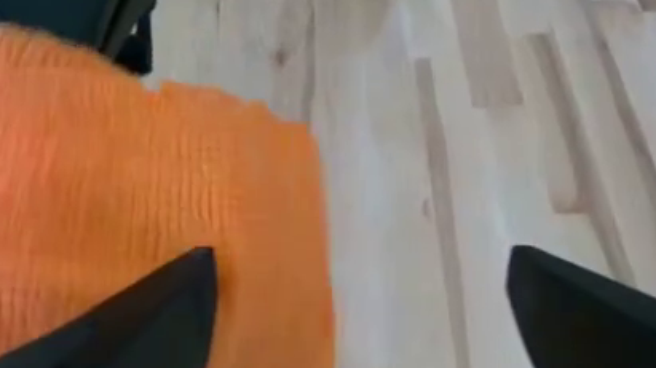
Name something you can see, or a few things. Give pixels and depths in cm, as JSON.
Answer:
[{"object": "orange cloth", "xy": [114, 246], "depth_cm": 10.9}]

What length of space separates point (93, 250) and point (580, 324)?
0.305 ft

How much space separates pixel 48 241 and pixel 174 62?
1.303 feet

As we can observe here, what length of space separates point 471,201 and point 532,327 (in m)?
0.306

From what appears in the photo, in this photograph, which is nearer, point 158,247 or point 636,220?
point 158,247

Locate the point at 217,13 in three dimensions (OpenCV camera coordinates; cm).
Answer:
(-10.7, -16.6, 50.1)

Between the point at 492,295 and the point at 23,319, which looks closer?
the point at 23,319

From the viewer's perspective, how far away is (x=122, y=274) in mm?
108

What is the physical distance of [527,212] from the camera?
387 millimetres

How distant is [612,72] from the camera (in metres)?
0.450

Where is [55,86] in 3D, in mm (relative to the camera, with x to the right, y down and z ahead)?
(-59, -21, 111)

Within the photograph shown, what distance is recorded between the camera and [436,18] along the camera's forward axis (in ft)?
1.604

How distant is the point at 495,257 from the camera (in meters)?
0.371

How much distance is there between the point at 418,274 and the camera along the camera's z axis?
36.7 cm

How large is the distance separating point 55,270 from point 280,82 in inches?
14.62

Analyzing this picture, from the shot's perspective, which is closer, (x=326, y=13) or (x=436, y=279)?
(x=436, y=279)

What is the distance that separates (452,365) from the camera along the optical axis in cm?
33.5

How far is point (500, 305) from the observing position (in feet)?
1.160
